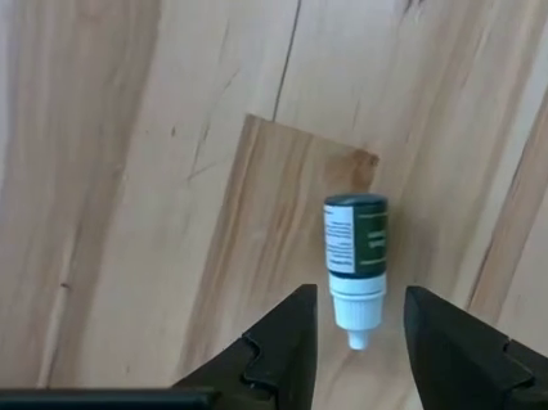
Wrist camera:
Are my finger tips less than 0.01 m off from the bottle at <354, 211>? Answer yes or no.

No.

